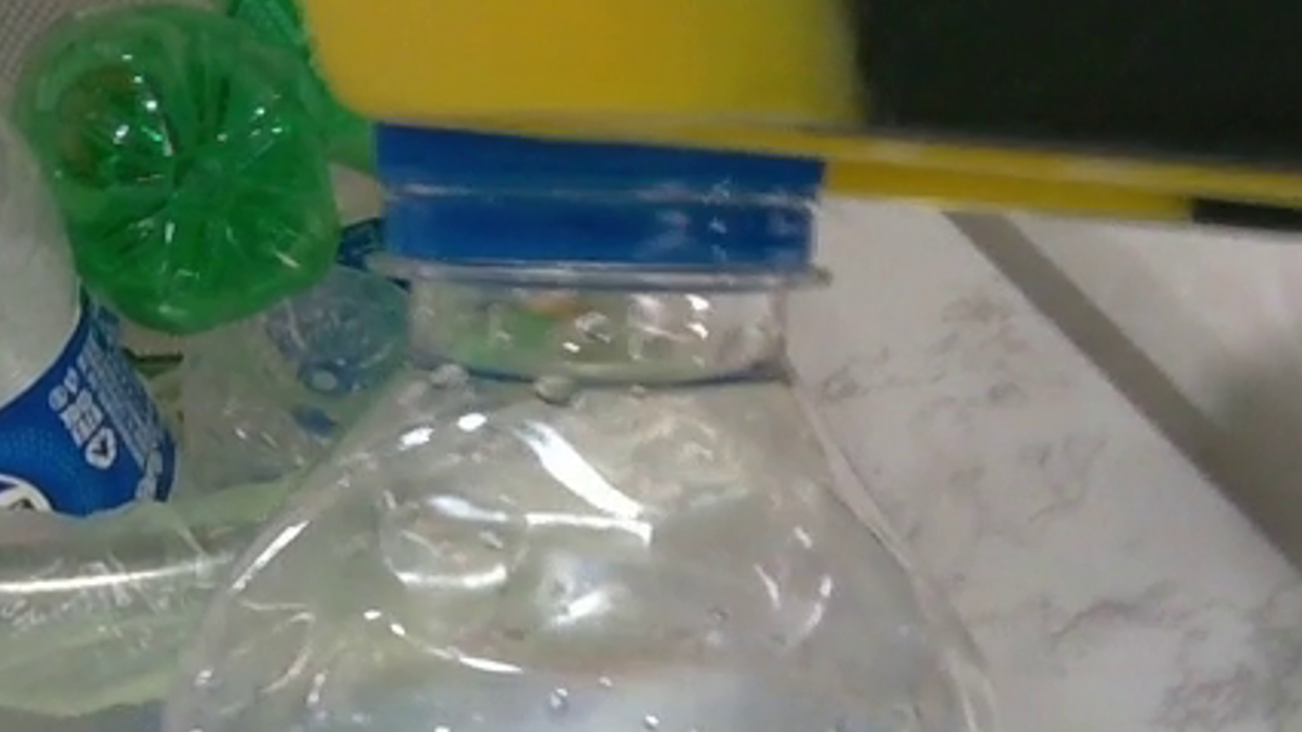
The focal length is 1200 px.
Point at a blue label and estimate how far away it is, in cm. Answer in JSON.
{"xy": [78, 448], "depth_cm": 20.4}
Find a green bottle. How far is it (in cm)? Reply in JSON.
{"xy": [166, 127], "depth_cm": 21.6}
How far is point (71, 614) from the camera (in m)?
0.17
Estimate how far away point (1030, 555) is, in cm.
58.1
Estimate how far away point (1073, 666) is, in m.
0.55
